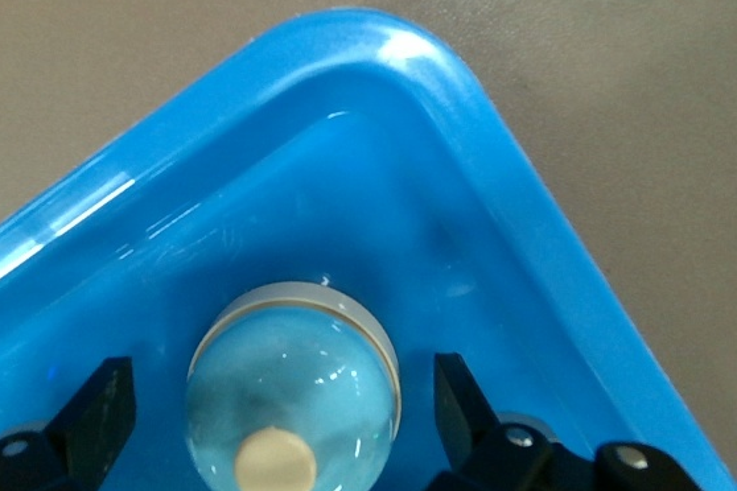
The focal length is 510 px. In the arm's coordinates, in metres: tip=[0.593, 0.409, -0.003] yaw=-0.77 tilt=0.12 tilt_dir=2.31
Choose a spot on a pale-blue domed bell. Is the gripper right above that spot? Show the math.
Pale-blue domed bell: at (303, 421)
Where the gripper would land: (283, 364)
Error right in the image ≈ 0.011 m
Error up in the image ≈ 0.005 m (measured parallel to the ground, though from here the point appears below the landing spot)
Image right, in the arm's axes = (cos(yaw), sin(yaw)) = (cos(-0.77), sin(-0.77)) = (0.718, -0.696)
Image up, in the arm's axes = (-sin(yaw), cos(yaw)) = (0.696, 0.718)
Move = error right × image right + error up × image up = 0.011 × (0.718, -0.696) + 0.005 × (0.696, 0.718) = (0.011, -0.004) m
Target = tip + move = (0.593, 0.409) + (0.011, -0.004) = (0.604, 0.405) m
Distance to move = √(0.011² + (-0.004)²) = 0.012 m
Lined up (within 0.02 m)? 0.012 < 0.02, so yes
